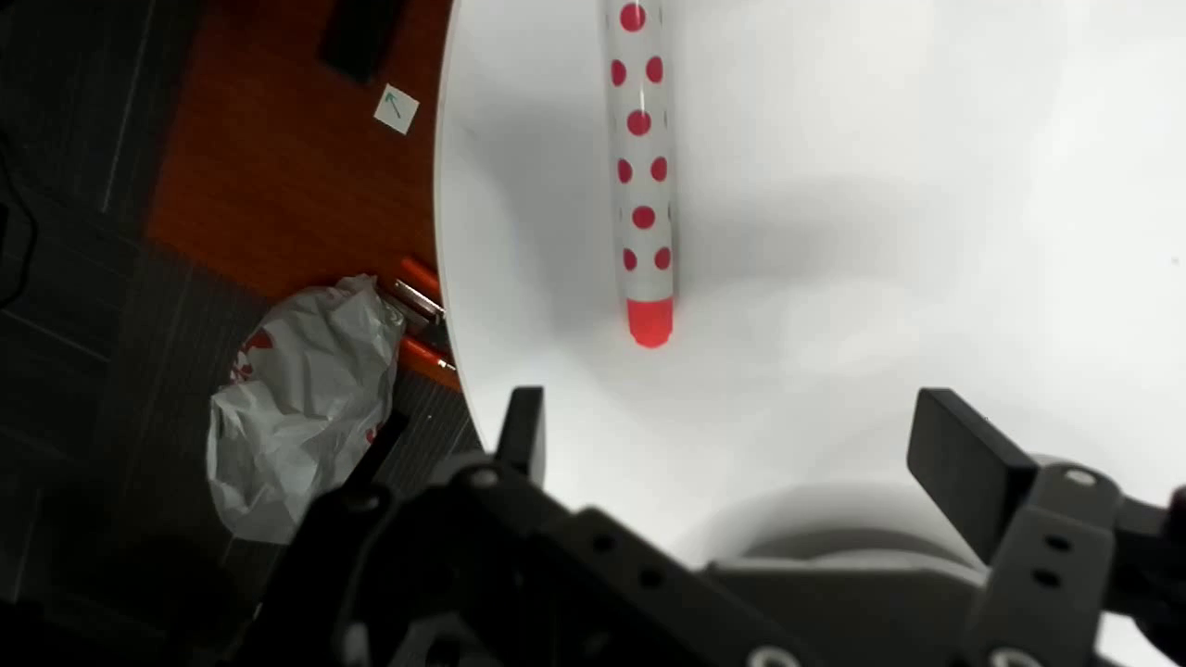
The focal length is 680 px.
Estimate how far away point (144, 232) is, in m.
1.064
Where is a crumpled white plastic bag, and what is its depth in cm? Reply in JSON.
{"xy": [310, 409], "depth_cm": 88.3}
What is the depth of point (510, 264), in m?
0.242
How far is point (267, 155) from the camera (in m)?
1.000
